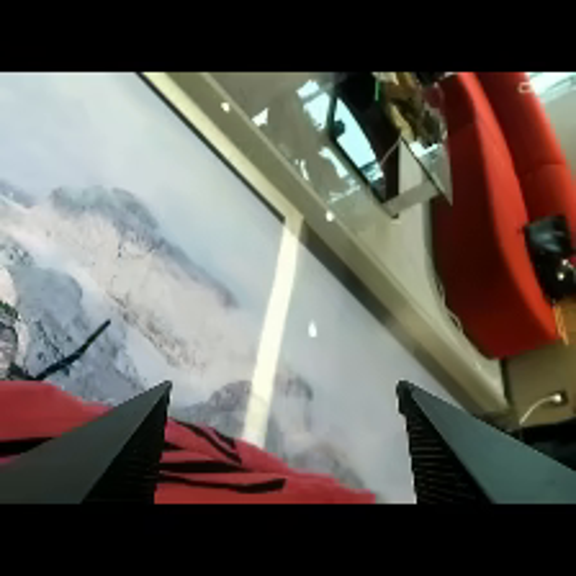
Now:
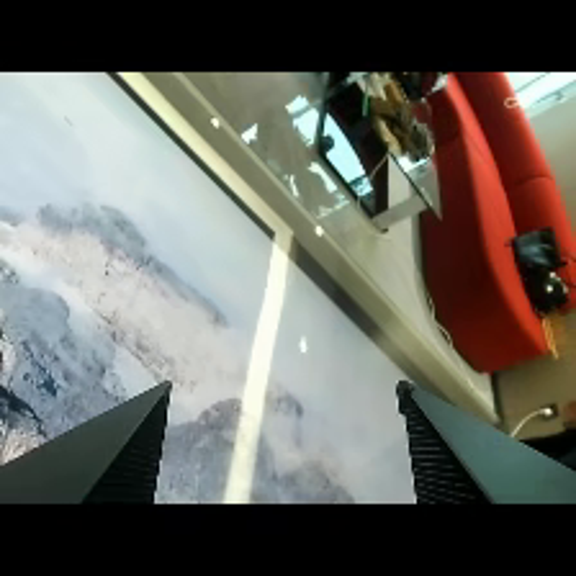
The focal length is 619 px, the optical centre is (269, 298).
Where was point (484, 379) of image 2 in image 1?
[494, 365]
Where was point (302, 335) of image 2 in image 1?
[312, 320]
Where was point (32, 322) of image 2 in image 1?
[45, 303]
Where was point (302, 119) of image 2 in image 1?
[313, 104]
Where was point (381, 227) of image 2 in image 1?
[392, 213]
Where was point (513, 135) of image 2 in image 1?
[526, 120]
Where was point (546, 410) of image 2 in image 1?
[556, 396]
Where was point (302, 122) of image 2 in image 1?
[312, 106]
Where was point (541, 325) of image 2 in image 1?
[552, 312]
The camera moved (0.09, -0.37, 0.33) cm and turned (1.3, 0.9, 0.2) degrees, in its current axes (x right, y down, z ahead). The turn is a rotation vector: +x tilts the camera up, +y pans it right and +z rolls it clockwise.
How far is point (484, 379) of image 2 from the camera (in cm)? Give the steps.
In image 1: (494, 365)
Lens distortion: small
Corrected for the turn = (494, 365) rotated by (-1.3, -0.9, -0.2) degrees = (484, 378)
Parallax in y = 378 - 379 = -1 px, too small to triangulate
Estimated depth ~ 335.1 cm
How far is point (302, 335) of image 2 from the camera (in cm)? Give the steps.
In image 1: (312, 320)
Lens distortion: small
Corrected for the turn = (312, 320) rotated by (-1.3, -0.9, -0.2) degrees = (302, 334)
Parallax in y = 334 - 335 = -1 px, too small to triangulate
Estimated depth ~ 82.1 cm
